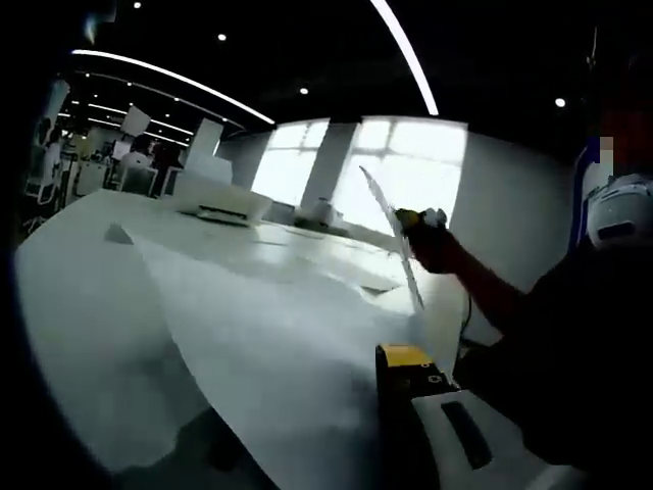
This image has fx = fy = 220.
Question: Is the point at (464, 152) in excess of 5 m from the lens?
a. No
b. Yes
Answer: a.

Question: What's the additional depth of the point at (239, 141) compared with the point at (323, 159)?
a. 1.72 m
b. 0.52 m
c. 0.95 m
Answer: a.

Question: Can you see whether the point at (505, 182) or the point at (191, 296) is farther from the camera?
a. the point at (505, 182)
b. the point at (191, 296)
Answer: a.

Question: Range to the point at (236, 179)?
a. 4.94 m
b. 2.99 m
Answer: a.

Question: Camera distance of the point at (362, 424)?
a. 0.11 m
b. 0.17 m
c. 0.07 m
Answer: a.

